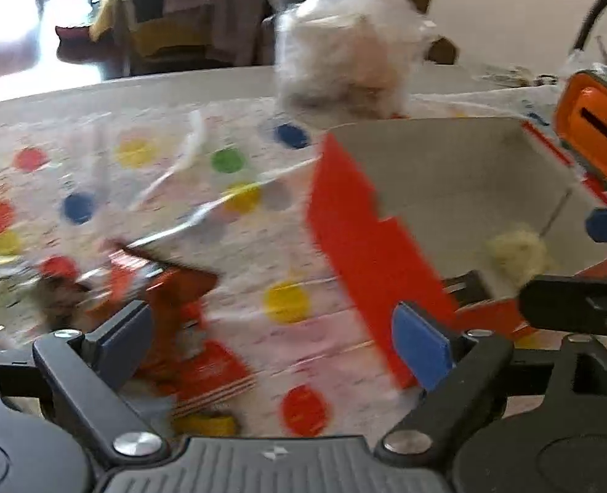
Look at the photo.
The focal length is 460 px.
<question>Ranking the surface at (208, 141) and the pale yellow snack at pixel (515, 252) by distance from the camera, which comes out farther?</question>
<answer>the surface at (208, 141)</answer>
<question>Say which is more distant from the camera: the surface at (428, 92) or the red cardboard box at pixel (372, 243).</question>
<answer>the surface at (428, 92)</answer>
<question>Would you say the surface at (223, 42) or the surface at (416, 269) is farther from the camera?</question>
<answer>the surface at (223, 42)</answer>
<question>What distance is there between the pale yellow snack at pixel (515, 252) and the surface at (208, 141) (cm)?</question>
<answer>~37.5 cm</answer>
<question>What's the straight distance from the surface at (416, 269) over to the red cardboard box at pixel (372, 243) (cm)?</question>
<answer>~5.9 cm</answer>
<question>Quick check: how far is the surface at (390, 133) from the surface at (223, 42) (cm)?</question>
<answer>~169.9 cm</answer>
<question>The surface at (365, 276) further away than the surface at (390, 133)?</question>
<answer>no</answer>
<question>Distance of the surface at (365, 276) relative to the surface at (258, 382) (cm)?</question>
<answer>~12.3 cm</answer>
